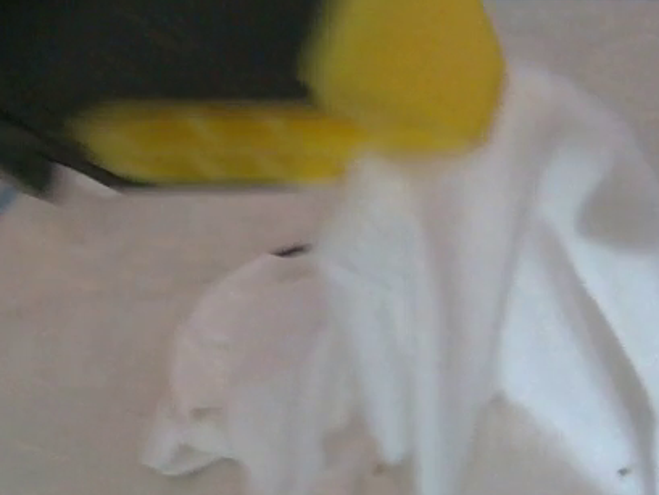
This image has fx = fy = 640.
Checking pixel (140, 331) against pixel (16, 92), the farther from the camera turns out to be pixel (140, 331).
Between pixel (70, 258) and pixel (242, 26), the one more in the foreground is pixel (242, 26).
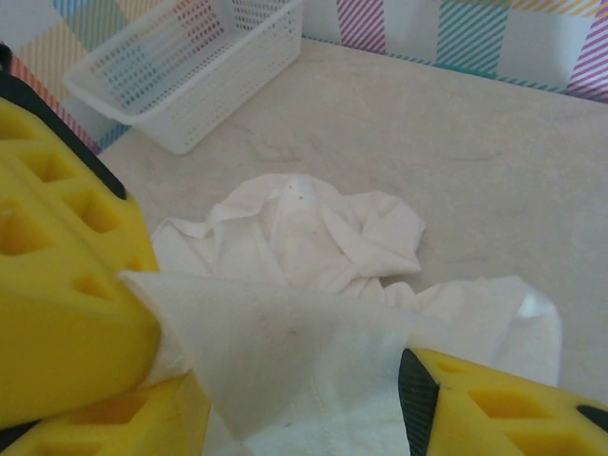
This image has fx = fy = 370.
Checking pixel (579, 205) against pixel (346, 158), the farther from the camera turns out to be pixel (346, 158).
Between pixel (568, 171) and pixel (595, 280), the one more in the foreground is pixel (595, 280).
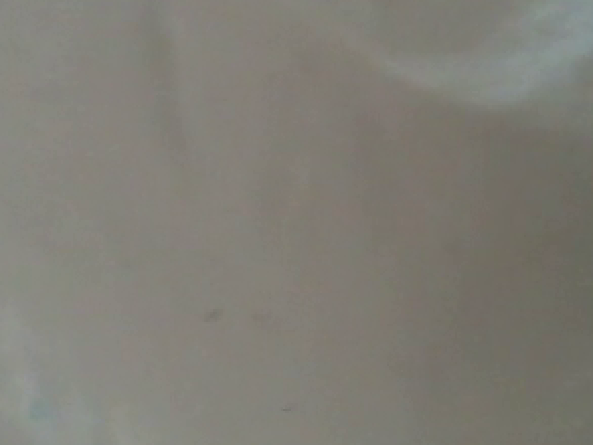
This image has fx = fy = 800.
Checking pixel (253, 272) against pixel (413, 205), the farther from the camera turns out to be pixel (253, 272).
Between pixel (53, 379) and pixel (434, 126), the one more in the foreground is pixel (434, 126).
